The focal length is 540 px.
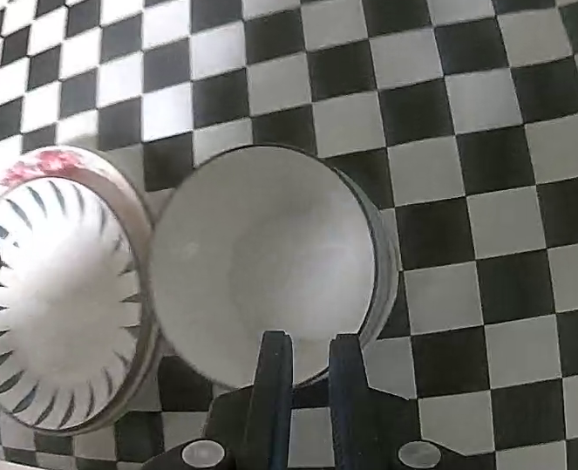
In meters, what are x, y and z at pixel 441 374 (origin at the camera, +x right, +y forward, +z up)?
(0.087, 0.294, -0.081)

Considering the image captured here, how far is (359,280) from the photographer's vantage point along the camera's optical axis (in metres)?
0.222

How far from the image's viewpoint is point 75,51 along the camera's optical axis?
1.347 ft

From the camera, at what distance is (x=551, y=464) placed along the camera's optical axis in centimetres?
26.7

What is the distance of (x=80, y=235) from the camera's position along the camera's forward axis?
0.356m

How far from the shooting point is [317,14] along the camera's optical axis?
1.135 ft

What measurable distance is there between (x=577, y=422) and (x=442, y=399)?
8.3 centimetres

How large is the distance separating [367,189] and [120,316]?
0.176m

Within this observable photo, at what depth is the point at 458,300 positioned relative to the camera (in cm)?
29.7

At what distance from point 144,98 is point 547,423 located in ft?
1.142

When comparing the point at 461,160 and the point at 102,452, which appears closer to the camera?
the point at 461,160

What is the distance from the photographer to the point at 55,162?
1.156ft

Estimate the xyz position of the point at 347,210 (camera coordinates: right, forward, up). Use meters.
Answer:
(0.025, 0.225, 0.010)

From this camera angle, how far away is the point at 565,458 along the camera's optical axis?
10.41 inches

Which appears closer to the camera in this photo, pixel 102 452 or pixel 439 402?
pixel 439 402

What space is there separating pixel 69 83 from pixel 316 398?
31.3cm

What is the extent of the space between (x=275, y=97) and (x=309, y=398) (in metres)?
0.193

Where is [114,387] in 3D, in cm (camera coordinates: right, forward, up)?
(-11.1, 32.1, -9.7)

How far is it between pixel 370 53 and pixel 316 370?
8.23 inches

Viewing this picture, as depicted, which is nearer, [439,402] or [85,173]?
[439,402]

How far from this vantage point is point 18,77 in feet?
1.411
